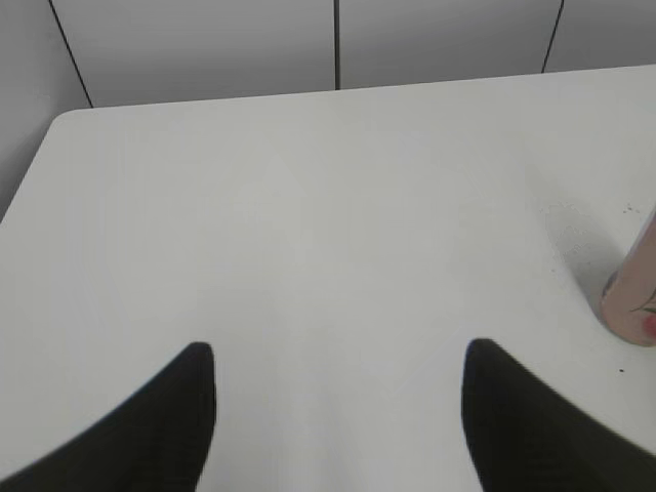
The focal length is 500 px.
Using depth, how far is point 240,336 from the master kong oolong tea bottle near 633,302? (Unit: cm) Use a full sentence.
The 3D distance between point 240,336 and the master kong oolong tea bottle near 633,302 comes to 32.4 cm.
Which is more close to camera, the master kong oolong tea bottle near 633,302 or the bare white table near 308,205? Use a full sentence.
When the master kong oolong tea bottle near 633,302 and the bare white table near 308,205 are compared by distance to the camera, the closer is the master kong oolong tea bottle.
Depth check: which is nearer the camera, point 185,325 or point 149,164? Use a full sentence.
In the comparison between point 185,325 and point 149,164, the closer to the camera is point 185,325.
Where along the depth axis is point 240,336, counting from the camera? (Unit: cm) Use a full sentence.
Seen from the camera, point 240,336 lies at a depth of 43.9 cm.
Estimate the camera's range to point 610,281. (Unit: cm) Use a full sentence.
The distance from the camera to point 610,281 is 43.6 cm.
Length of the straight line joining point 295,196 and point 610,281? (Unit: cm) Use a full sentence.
Measured point to point, point 295,196 and point 610,281 are 32.1 cm apart.
